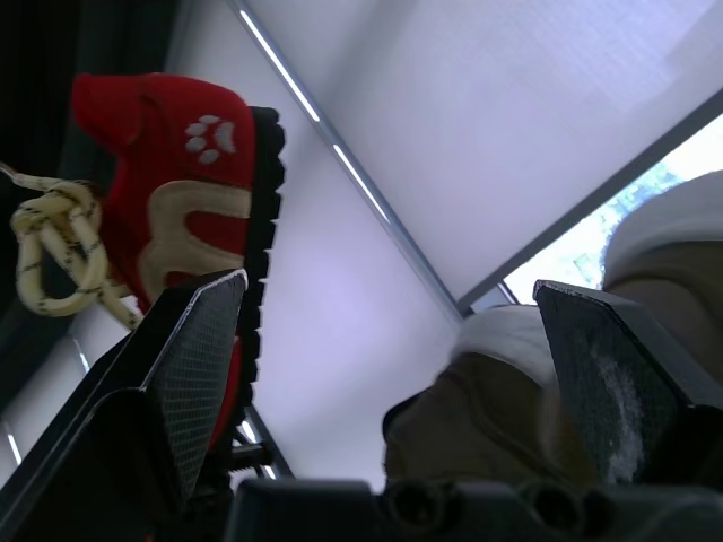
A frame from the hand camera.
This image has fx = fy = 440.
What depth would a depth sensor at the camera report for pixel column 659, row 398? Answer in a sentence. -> From the viewpoint of this photo, pixel column 659, row 398 is 64 mm away.
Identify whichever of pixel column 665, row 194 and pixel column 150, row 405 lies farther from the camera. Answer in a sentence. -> Depth comparison of pixel column 665, row 194 and pixel column 150, row 405: the farther is pixel column 665, row 194.
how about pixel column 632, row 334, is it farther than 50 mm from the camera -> Yes
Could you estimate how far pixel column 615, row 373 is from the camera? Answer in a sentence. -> As far as I can tell, pixel column 615, row 373 is 74 mm from the camera.
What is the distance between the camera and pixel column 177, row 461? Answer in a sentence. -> Pixel column 177, row 461 is at a depth of 69 mm.
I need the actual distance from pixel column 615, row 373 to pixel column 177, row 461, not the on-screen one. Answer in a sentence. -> distance from pixel column 615, row 373 to pixel column 177, row 461 is roughly 73 mm
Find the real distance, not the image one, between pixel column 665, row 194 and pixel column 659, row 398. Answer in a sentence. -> The actual distance between pixel column 665, row 194 and pixel column 659, row 398 is close to 157 mm.
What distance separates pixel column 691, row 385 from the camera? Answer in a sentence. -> From where the picture was taken, pixel column 691, row 385 is about 61 mm away.
